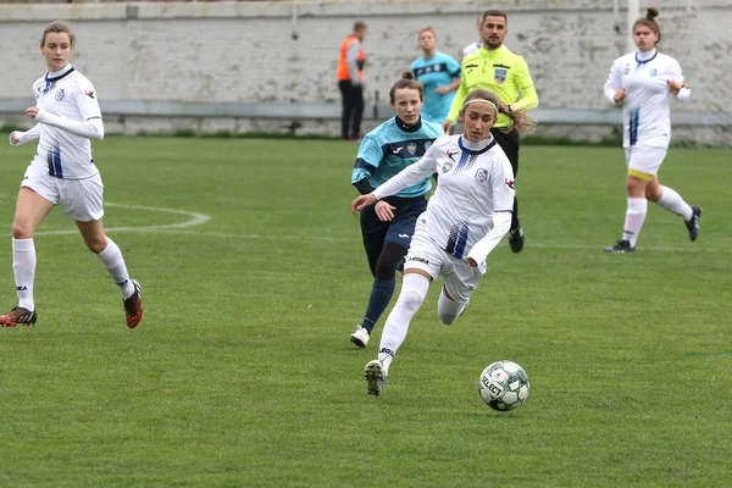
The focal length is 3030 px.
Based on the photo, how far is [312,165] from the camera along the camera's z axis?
5266cm

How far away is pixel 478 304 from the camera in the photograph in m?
23.3

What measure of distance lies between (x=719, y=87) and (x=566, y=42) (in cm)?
455

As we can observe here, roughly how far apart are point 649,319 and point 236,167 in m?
29.9

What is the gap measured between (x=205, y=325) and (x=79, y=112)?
1989 millimetres

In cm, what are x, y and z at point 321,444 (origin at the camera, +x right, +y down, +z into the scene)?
(-19, 88, 1327)

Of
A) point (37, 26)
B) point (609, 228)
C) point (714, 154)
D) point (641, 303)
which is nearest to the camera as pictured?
point (641, 303)

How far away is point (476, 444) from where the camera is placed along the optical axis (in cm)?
1344

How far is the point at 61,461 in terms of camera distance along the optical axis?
12461 millimetres

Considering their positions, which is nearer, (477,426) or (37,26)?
(477,426)

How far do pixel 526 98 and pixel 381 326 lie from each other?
714cm

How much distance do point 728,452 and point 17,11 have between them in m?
64.9

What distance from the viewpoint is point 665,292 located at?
2478 centimetres

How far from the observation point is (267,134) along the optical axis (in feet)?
238

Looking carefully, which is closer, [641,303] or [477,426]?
[477,426]

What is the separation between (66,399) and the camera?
15109mm

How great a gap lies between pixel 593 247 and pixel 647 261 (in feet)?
7.48

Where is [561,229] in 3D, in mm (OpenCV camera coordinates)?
(2219, -159, 34375)

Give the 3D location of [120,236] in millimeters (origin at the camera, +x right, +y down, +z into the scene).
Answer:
(-2564, -83, 31641)

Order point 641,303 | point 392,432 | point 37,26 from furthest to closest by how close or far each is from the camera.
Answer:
1. point 37,26
2. point 641,303
3. point 392,432

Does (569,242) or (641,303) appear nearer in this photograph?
(641,303)

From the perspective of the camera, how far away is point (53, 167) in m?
19.6

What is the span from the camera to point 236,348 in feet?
61.5
